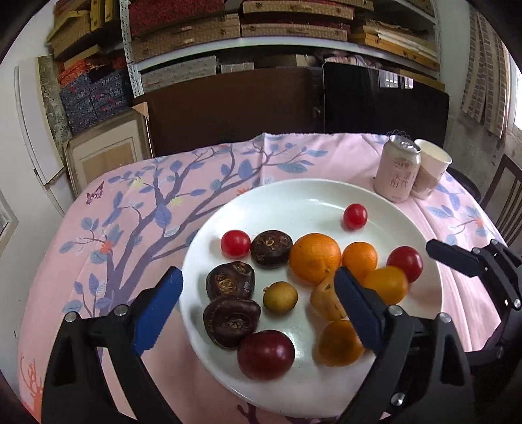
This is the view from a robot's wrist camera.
Teleop here, how wide is the small yellow-green fruit so I can set the jaws? 1.1 inches.
What distance separates the pink drink can from the camera? 8.9 inches.
